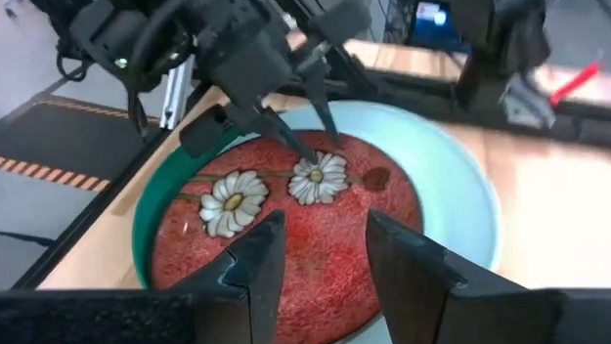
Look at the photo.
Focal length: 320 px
Out of the point at column 14, row 162 and the point at column 588, row 164, which one is the farther away? point at column 14, row 162
Which one is deeper in the image, the point at column 207, row 116 or the point at column 256, row 160? point at column 256, row 160
what is distance of the point at column 65, row 106 to the camera
[cm] Just the number. 203.1
What's the camera depth reading for the point at column 83, row 188 (cm)? Just the number. 154.0
how far away is the point at column 227, row 26 from the camera in this shot
[cm] Just the number. 22.9
